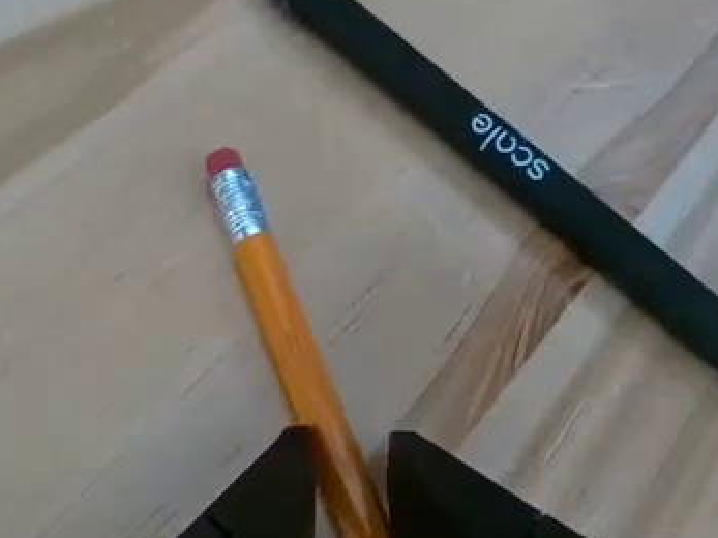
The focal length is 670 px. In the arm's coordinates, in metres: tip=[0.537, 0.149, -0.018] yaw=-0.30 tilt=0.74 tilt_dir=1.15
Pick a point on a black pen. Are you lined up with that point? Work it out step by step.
Black pen: pixel (528, 168)
Going straight down, the gripper lands at: (356, 459)
Gap right in the image ≈ 0.024 m
Gap up in the image ≈ 0.041 m
Image right, in the arm's axes = (cos(yaw), sin(yaw)) = (cos(-0.30), sin(-0.30)) = (0.955, -0.296)
Image up, in the arm's axes = (-sin(yaw), cos(yaw)) = (0.296, 0.955)
Move = gap right · image right + gap up · image up = 0.024 · (0.955, -0.296) + 0.041 · (0.296, 0.955) = (0.035, 0.032) m
Target = tip + move = (0.537, 0.149) + (0.035, 0.032) = (0.572, 0.181) m
Length of the move = √(0.035² + 0.032²) = 0.047 m
Lined up (within 0.02 m)? 0.047 ≥ 0.02, so no
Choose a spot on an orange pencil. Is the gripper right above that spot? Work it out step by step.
Orange pencil: pixel (276, 313)
Going straight down, the gripper lands at: (356, 459)
Gap right in the image ≈ -0.015 m
Gap up in the image ≈ 0.016 m
Image right, in the arm's axes = (cos(yaw), sin(yaw)) = (cos(-0.30), sin(-0.30)) = (0.955, -0.296)
Image up, in the arm's axes = (-sin(yaw), cos(yaw)) = (0.296, 0.955)
Move = gap right · image right + gap up · image up = -0.015 · (0.955, -0.296) + 0.016 · (0.296, 0.955) = (-0.010, 0.020) m
Target = tip + move = (0.537, 0.149) + (-0.010, 0.020) = (0.527, 0.169) m
Length of the move = √((-0.010)² + 0.020²) = 0.022 m
Lined up (within 0.02 m)? 0.022 ≥ 0.02, so no
